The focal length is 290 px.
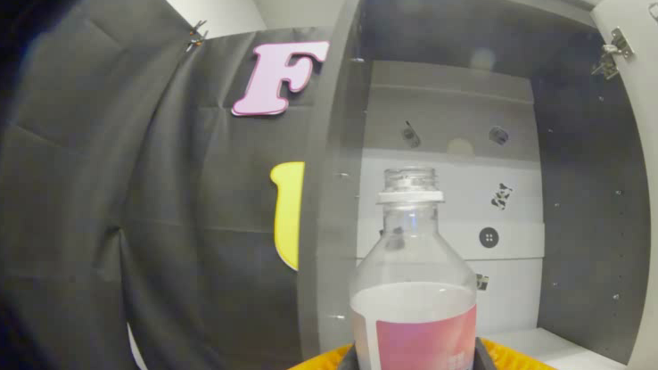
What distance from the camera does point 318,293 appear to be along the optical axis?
0.205 m

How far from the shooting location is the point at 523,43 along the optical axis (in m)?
0.403

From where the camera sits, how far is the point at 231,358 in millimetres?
684

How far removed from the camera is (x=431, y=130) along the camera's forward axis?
566mm

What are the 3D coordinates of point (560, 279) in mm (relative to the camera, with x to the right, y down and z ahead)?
(410, 200, 365)

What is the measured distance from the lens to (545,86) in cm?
47.1

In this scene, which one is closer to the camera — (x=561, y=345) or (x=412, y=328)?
(x=412, y=328)

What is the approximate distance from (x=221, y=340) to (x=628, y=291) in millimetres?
955

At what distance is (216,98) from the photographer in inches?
37.20

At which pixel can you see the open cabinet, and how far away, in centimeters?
(588, 233), 30.9 centimeters

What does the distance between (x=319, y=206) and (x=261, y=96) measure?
82.2 centimetres

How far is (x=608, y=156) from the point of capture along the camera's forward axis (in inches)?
10.60

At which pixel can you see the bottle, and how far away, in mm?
(415,322), 91 mm

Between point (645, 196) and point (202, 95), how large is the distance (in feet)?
4.042

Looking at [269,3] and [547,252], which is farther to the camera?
[269,3]

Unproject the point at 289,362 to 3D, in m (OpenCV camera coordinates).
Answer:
(-0.157, 0.558, 0.670)

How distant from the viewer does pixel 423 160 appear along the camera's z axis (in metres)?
0.549

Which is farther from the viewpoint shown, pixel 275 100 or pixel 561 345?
pixel 275 100

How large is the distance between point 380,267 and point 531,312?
551 millimetres
